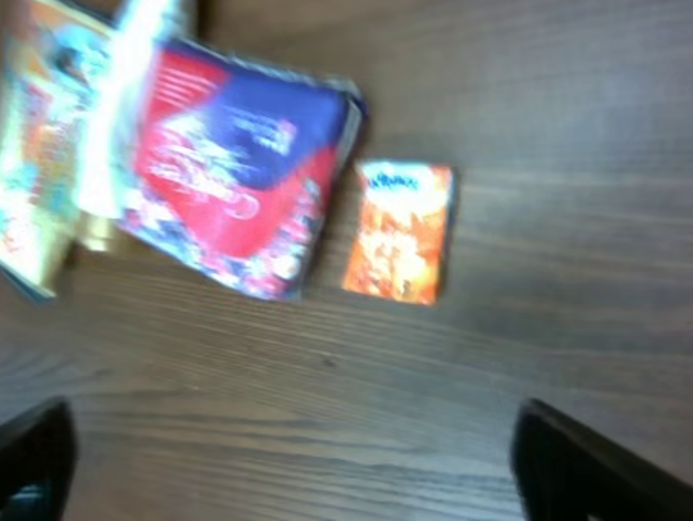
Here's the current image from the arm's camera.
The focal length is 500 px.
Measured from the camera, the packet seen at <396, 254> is 26.3 cm away.
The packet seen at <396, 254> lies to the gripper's right.
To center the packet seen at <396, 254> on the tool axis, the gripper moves 5.4 cm right and 4.3 cm down.
